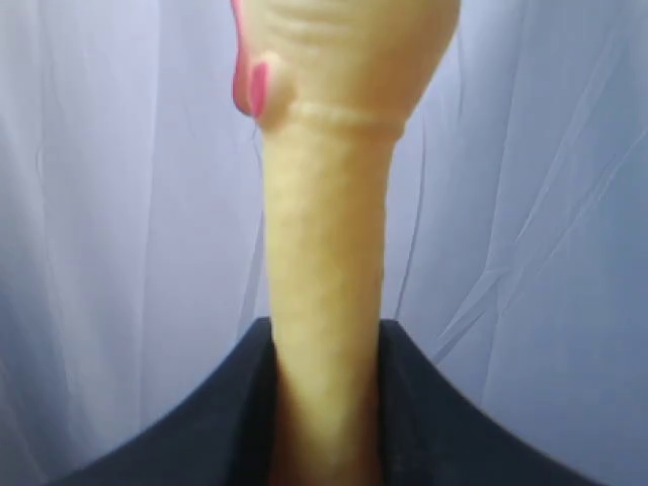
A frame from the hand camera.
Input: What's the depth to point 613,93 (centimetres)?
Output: 55.0 centimetres
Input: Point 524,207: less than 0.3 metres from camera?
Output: No
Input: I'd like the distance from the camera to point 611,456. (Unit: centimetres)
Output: 64.1 centimetres
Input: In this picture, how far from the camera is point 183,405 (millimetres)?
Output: 78 millimetres
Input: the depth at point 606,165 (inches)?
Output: 22.3 inches
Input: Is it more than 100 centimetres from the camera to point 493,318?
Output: No
